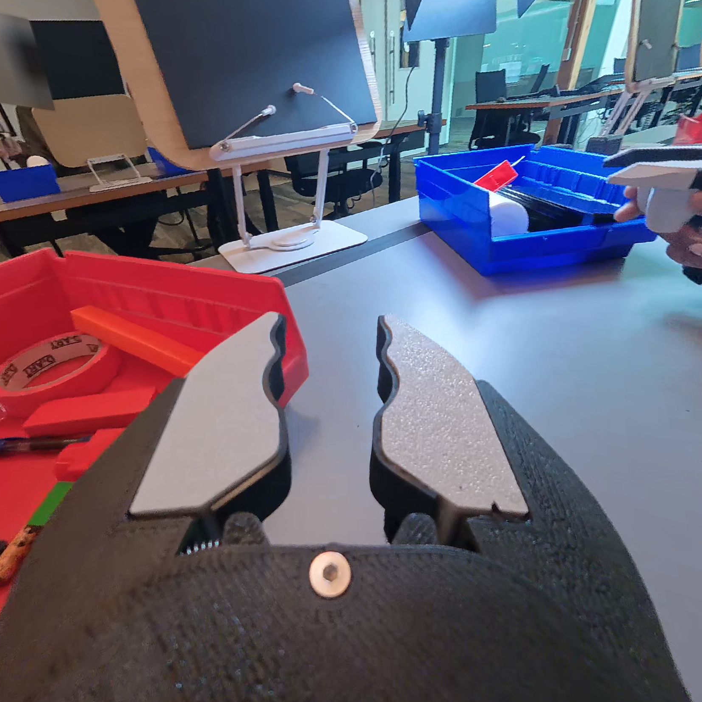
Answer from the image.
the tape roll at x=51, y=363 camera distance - 32.5 cm
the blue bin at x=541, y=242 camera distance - 39.9 cm
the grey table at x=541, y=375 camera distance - 28.7 cm
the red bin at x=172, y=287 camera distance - 27.0 cm
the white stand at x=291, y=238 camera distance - 56.7 cm
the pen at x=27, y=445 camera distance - 23.9 cm
